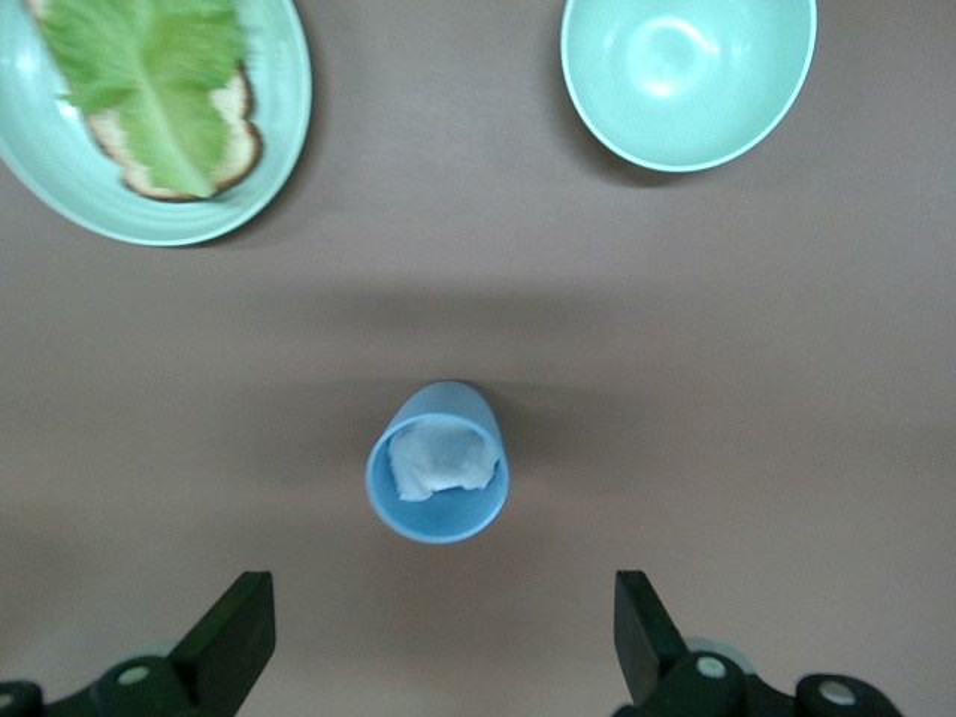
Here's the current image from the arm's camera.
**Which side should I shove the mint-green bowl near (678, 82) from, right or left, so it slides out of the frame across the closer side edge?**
Left.

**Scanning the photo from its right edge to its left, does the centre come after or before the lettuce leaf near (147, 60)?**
Before.

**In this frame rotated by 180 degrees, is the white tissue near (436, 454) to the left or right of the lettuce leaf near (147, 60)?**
Left.

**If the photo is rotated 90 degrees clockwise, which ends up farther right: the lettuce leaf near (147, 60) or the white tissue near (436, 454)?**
The lettuce leaf.

